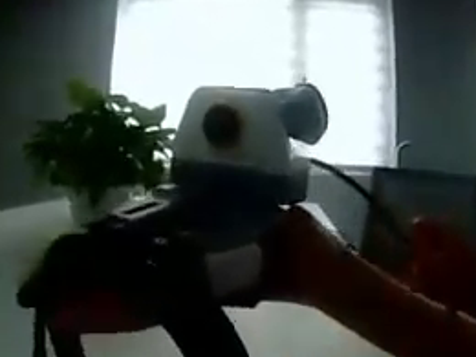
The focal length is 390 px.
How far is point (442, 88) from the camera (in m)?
2.023
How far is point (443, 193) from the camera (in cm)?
129.1
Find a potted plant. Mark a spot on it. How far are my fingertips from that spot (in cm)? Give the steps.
Where the fingertips would meet: at (214, 340), depth ≈ 12.4 cm
Potted plant: at (108, 149), depth ≈ 79.8 cm
Forward = object depth - fingertip depth = 79.8 - 12.4 = 67.4 cm
Right of the fingertips ≈ -23.9 cm
Down from the fingertips ≈ -14.1 cm
Total distance = √(forward² + right² + down²) = √(67.4² + (-23.9)² + (-14.1)²) = 72.9 cm
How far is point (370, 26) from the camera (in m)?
2.104
